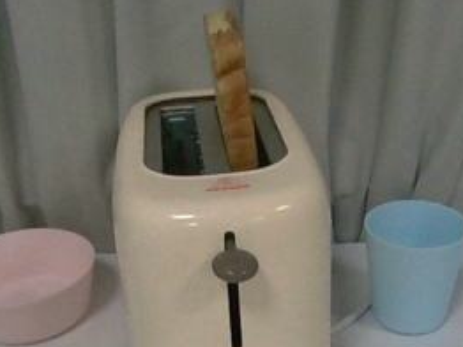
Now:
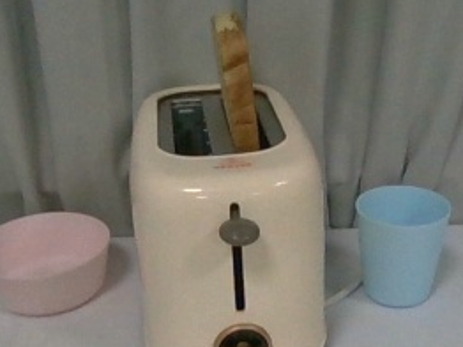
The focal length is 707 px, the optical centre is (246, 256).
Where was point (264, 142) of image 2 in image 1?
[262, 158]
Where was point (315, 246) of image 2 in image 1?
[320, 278]
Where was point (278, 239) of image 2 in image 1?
[279, 271]
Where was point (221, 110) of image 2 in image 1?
[216, 119]
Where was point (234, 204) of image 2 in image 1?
[229, 233]
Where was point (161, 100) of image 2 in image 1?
[149, 107]
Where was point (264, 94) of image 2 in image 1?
[262, 101]
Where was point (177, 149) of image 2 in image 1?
[166, 165]
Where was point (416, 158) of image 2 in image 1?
[428, 167]
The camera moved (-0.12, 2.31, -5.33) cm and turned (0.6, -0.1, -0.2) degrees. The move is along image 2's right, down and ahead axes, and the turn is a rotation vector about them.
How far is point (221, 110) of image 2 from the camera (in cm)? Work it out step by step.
In image 1: (216, 119)
Lens distortion: small
Without the rotation = (216, 119) rotated by (-0.6, 0.1, 0.2) degrees = (218, 127)
Shift in y = 127 - 110 = 17 px
Pixels from centre = 127 - 256 = -129 px
Depth = (focal length * move down - pixels from centre * move ahead) / shift = (707 * 2.31 - (-129) * (-5.33)) / 17 = (1633.17 - 687.57) / 17 = 945.6 / 17 = 55.6 cm
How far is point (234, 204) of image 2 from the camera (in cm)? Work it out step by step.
In image 1: (229, 233)
Lens distortion: small
Without the rotation = (229, 233) rotated by (-0.6, 0.1, 0.2) degrees = (230, 240)
Shift in y = 240 - 204 = 36 px
Pixels from centre = 240 - 256 = -16 px
Depth = (focal length * move down - pixels from centre * move ahead) / shift = (707 * 2.31 - (-16) * (-5.33)) / 36 = (1633.17 - 85.28) / 36 = 1547.89 / 36 = 43.0 cm
